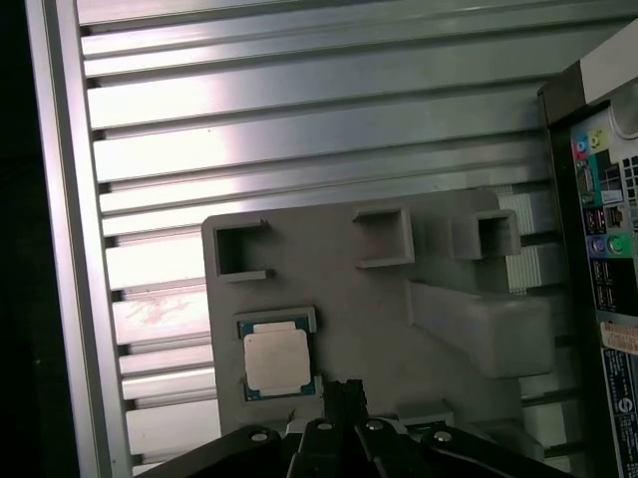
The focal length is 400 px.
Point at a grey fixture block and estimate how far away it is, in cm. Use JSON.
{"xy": [503, 334], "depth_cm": 14.6}
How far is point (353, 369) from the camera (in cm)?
28.3
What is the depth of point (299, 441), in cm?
11.3
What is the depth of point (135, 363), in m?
0.286
